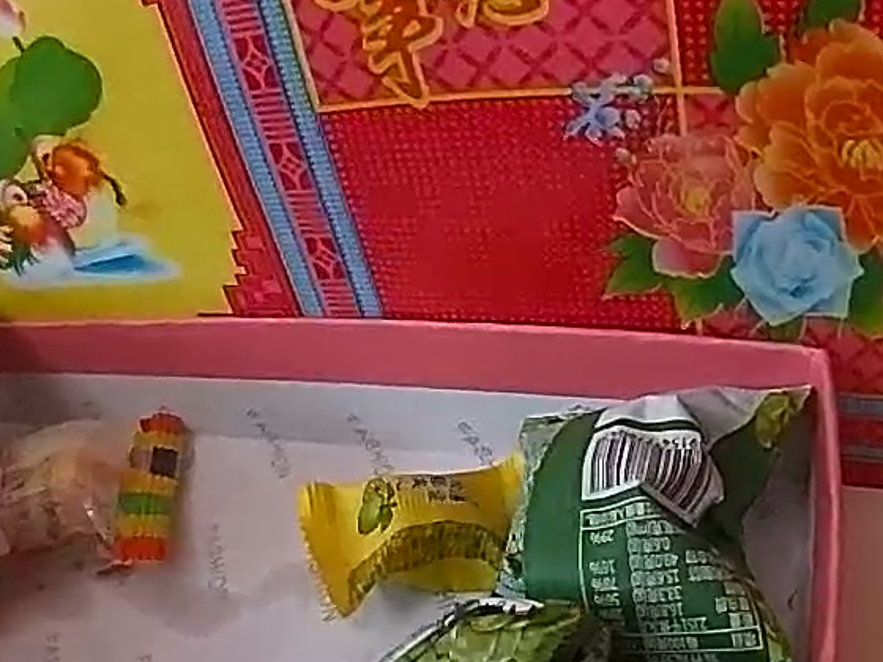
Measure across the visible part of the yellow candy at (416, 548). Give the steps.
Real size ≈ 2.2 cm
Edges: (406, 473), (422, 592)
Size in pixels = sqrt((422 - 406)^2 + (592 - 473)^2) = 120 px
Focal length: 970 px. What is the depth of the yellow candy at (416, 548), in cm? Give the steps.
Distance = focal length * real size / size in pixels = 970 * 2.2 / 120 = 17.8 cm
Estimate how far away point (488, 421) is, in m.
0.200
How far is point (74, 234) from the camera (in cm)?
20.0
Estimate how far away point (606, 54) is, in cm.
14.1
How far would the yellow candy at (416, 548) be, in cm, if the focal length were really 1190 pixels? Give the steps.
Distance = focal length * real size / size in pixels = 1190 * 2.2 / 120 = 21.8 cm
